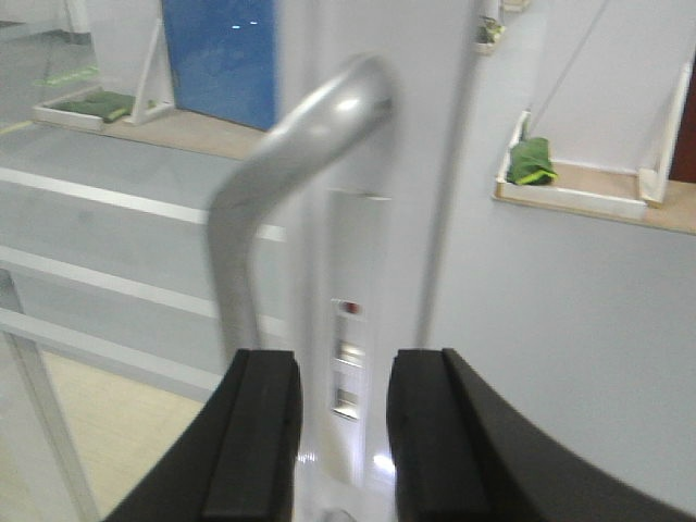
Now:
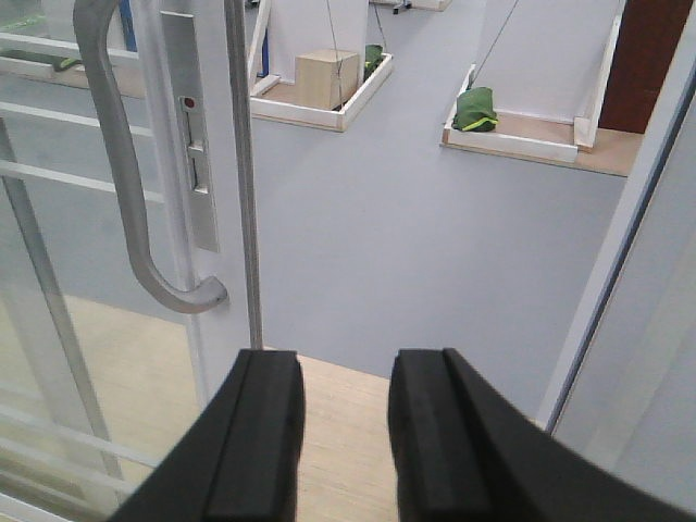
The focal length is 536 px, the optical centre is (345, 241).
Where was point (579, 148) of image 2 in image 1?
[646, 203]
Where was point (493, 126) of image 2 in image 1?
[550, 180]
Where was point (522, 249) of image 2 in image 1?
[593, 321]
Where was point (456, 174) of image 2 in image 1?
[510, 230]
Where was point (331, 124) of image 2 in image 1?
hidden
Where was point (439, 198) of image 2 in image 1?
[493, 257]
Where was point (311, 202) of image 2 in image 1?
hidden
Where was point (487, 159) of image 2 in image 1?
[544, 214]
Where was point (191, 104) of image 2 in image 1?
moved
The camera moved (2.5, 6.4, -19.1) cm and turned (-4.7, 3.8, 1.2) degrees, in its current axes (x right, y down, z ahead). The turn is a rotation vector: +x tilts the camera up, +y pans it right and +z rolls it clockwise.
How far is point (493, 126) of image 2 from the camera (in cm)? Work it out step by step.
Match in image 1: (550, 180)
Lens distortion: small
Corrected for the turn = (550, 180) rotated by (4.7, -3.8, -1.2) degrees = (511, 133)
Parallax in x = 511 - 493 = 18 px
Pixels from centre = 511 - 345 = 166 px
Depth = (focal length × move right - pixels from centre × move ahead) / parallax = (536 × 2.5 - 166 × (-19.1)) / 18 = (1340 - (-3170.6)) / 18 = 4510.6 / 18 = 250.6 cm
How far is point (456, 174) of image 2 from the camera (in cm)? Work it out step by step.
Match in image 1: (510, 230)
Lens distortion: small
Corrected for the turn = (510, 230) rotated by (4.7, -3.8, -1.2) degrees = (472, 183)
Parallax in x = 472 - 456 = 16 px
Pixels from centre = 472 - 345 = 127 px
Depth = (focal length × move right - pixels from centre × move ahead) / parallax = (536 × 2.5 - 127 × (-19.1)) / 16 = (1340 - (-2425.7)) / 16 = 3765.7 / 16 = 235.4 cm
